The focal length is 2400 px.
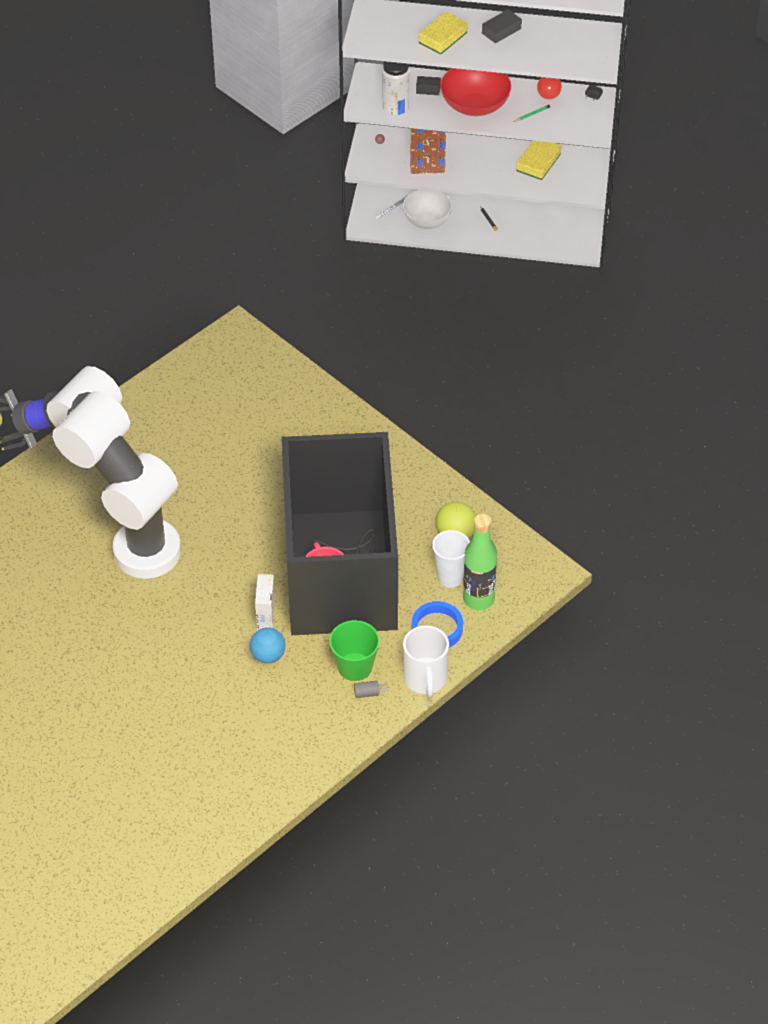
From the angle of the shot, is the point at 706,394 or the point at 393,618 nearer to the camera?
the point at 393,618

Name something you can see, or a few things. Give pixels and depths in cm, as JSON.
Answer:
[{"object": "mug", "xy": [425, 660], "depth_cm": 443.5}, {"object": "ball", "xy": [267, 645], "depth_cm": 438.8}]

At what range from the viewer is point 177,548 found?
4.567 m

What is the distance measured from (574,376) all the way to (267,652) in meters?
1.694

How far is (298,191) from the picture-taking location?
6244 mm

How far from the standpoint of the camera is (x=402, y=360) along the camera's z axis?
586.5cm

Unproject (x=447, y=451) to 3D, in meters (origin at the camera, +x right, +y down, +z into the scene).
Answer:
(0.150, -0.143, 5.679)

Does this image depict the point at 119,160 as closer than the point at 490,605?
No

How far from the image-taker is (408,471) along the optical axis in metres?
4.730

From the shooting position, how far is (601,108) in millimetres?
5834

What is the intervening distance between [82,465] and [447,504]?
70.2 cm

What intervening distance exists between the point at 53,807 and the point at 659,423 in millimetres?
2074

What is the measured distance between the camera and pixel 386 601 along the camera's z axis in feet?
14.480

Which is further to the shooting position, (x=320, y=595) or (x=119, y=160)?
(x=119, y=160)

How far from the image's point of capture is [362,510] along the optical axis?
4.660 metres

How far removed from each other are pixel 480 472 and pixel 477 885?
1.111 meters

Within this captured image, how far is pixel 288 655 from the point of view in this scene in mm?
4448

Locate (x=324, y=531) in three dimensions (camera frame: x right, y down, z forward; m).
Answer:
(-0.115, 0.038, 4.631)
